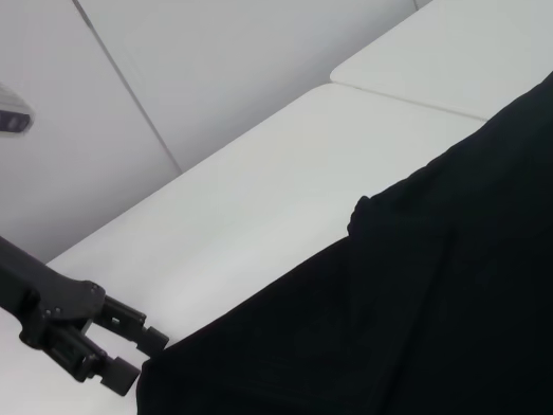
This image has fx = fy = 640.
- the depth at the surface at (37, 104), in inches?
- 28.2 in
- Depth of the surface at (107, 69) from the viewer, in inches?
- 28.9 in
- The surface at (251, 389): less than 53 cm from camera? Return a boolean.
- true
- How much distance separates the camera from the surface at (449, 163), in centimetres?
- 52.6 cm
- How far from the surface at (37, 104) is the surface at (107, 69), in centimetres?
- 8.4 cm
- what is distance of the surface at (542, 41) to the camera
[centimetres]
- 62.4 cm
